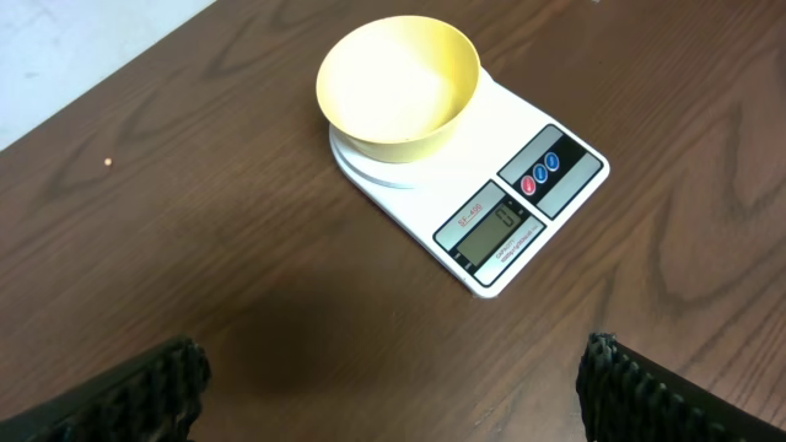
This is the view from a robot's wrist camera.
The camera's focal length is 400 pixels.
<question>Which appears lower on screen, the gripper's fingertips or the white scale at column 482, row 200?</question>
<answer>In the picture, the gripper's fingertips appear lower than the white scale at column 482, row 200.</answer>
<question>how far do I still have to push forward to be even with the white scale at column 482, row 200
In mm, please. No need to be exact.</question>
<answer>208mm.</answer>
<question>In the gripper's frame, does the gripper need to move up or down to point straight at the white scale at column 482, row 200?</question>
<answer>It's down.</answer>
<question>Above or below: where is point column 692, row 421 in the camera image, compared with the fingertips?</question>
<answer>Point column 692, row 421 appears below the fingertips in the camera image.</answer>
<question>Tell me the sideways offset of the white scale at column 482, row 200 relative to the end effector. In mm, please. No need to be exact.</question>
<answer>That's 65mm to the right.</answer>
